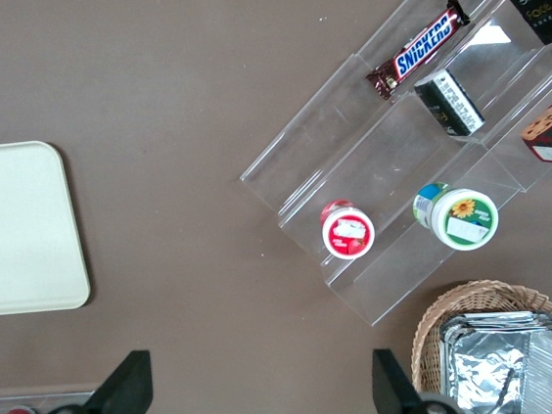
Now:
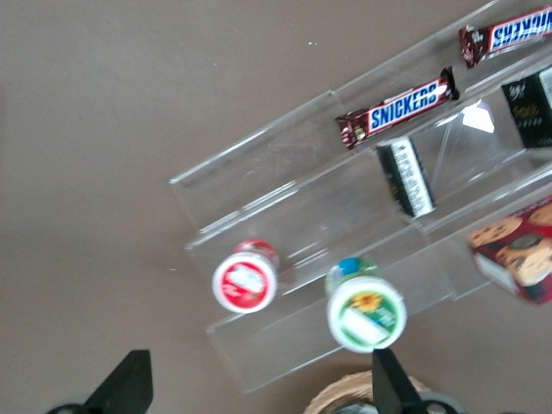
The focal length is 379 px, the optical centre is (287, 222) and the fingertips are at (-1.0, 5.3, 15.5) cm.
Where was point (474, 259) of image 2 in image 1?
[534, 151]
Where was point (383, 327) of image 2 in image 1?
[481, 225]
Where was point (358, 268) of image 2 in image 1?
[440, 189]
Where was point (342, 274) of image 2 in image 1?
[426, 199]
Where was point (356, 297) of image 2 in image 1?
[454, 208]
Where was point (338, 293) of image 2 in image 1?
[438, 209]
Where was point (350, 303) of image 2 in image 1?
[451, 214]
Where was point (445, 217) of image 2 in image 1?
[496, 126]
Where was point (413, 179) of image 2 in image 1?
[459, 102]
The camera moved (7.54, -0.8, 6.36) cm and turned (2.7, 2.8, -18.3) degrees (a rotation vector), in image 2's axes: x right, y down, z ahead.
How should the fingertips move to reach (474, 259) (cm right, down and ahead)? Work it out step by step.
Match in image 1: (534, 151)
Lens distortion: small
With the camera's turn undone = (534, 151) rotated by (-2.7, -2.8, 18.3) degrees = (515, 246)
Parallax in x = 515 - 474 = 41 px
Pixels from centre = 515 - 287 = 228 px
Depth = (focal length * move right - pixels from centre * move ahead) / parallax = (379 * 7.54 - 228 * 6.36) / 41 = (2857.66 - 1450.08) / 41 = 1407.58 / 41 = 34.3 cm
Right of the camera = (x - centre x) * depth / focal length = (474 - 287) * 34.3 / 379 = 16.9 cm
Down from the camera = (y - centre y) * depth / focal length = (259 - 222) * 34.3 / 379 = 3.3 cm
Offset = (right, down, depth) - fingertips = (16.9, 3.3, 34.3) - (-1.0, 5.3, 15.5) = (17.9, -2.0, 18.8) cm
Is that point where the fingertips would close? no
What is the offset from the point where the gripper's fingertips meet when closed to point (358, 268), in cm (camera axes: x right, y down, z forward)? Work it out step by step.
Match in image 1: (440, 189)
Lens distortion: small
With the camera's turn undone = (440, 189) rotated by (-2.7, -2.8, 18.3) degrees = (419, 253)
Parallax in x = 419 - 358 = 61 px
Pixels from centre = 419 - 287 = 132 px
Depth = (focal length * move right - pixels from centre * move ahead) / parallax = (379 * 7.54 - 132 * 6.36) / 61 = (2857.66 - 839.52) / 61 = 2018.14 / 61 = 33.1 cm
Right of the camera = (x - centre x) * depth / focal length = (358 - 287) * 33.1 / 379 = 6.2 cm
Down from the camera = (y - centre y) * depth / focal length = (268 - 222) * 33.1 / 379 = 4.0 cm
Offset = (right, down, depth) - fingertips = (6.2, 4.0, 33.1) - (-1.0, 5.3, 15.5) = (7.2, -1.3, 17.6) cm
Is that point where the fingertips would close? no
